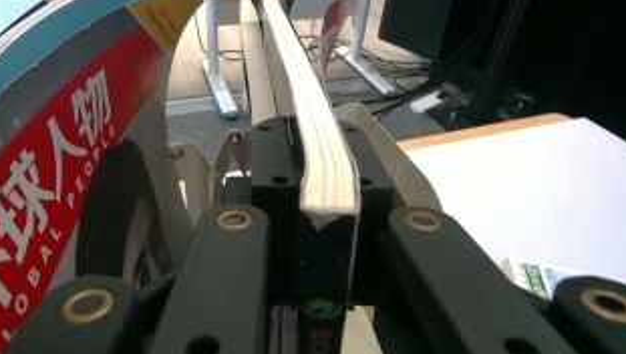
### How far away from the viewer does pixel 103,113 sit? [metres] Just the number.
0.192

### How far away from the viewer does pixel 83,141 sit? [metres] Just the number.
0.175

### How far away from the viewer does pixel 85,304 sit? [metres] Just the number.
0.058

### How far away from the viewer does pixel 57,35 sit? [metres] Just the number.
0.156

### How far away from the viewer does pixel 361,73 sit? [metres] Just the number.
2.200

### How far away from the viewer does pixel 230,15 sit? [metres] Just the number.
1.864

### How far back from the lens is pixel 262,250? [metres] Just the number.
0.067

